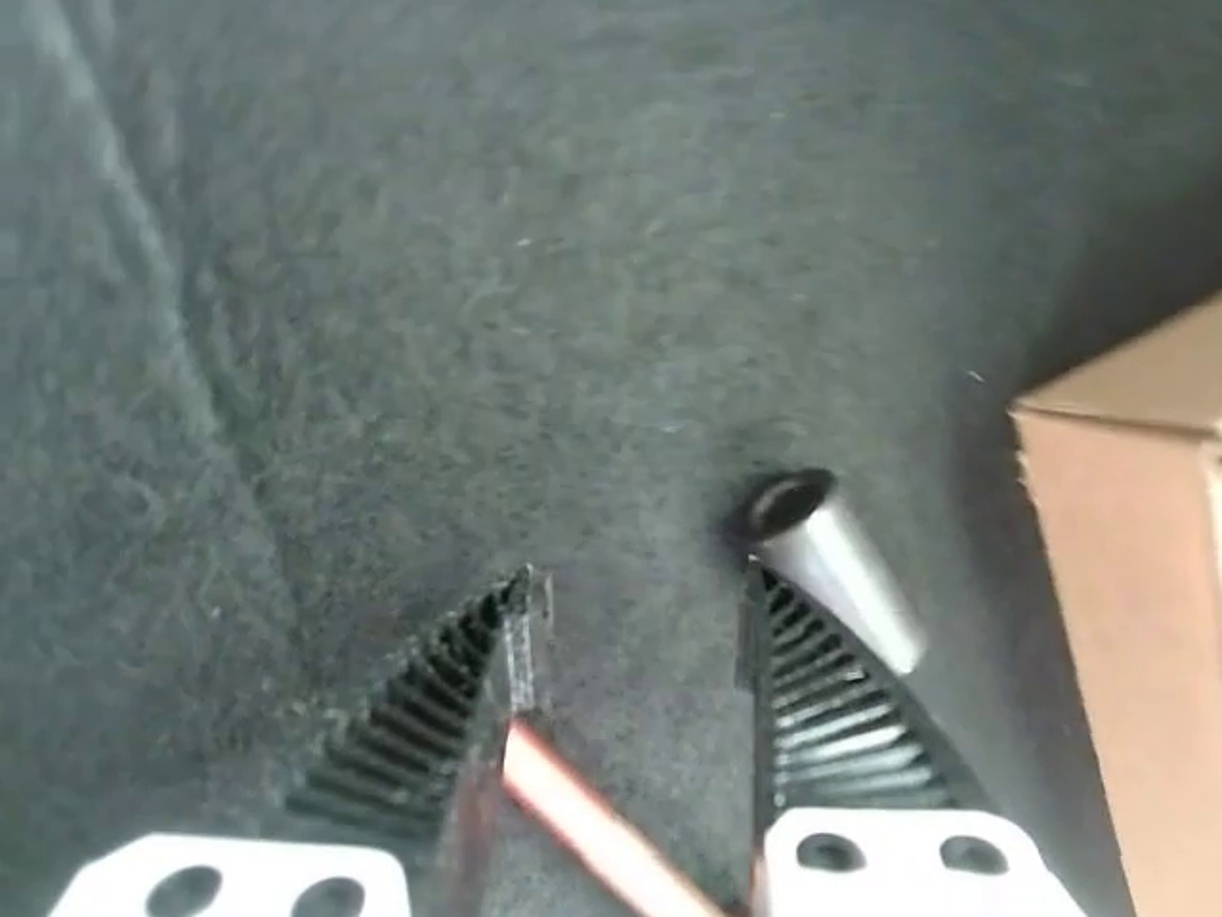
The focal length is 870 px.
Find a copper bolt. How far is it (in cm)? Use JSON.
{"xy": [573, 822], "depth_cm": 15.6}
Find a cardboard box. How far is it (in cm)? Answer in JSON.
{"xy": [1127, 631], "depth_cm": 16.9}
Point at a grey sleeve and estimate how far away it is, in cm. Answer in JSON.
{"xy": [825, 558], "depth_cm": 14.3}
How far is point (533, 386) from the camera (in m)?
0.146
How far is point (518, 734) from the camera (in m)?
0.155
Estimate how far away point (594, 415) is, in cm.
15.0
